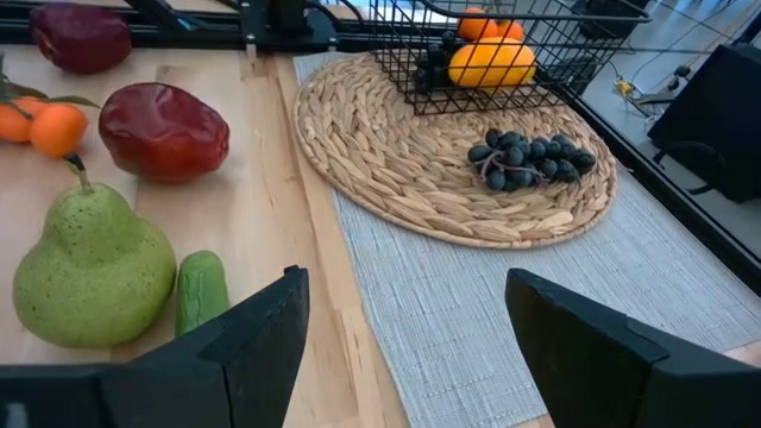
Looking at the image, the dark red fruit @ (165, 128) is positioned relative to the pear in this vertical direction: up.
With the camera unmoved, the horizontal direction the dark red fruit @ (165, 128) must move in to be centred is right.
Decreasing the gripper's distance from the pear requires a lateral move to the left.
